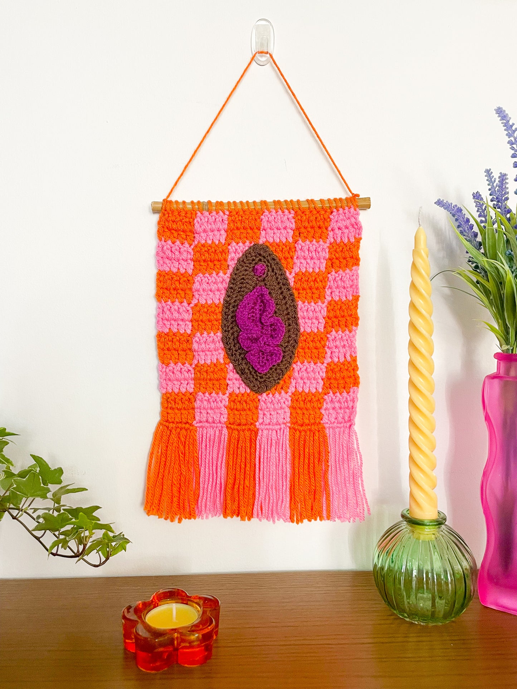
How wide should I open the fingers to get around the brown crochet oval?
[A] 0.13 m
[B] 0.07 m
B
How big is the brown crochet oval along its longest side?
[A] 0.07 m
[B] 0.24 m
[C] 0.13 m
C
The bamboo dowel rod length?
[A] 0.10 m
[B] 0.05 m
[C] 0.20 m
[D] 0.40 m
C
